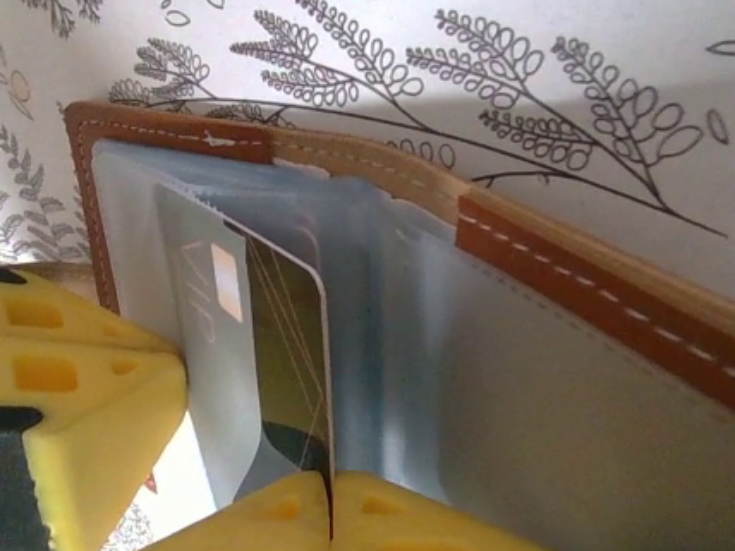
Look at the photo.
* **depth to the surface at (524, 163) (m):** 0.087
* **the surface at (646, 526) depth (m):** 0.077
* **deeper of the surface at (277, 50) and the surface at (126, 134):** surface at (126, 134)
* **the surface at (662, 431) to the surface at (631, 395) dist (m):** 0.005
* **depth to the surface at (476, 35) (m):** 0.084
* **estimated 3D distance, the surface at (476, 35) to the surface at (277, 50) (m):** 0.034
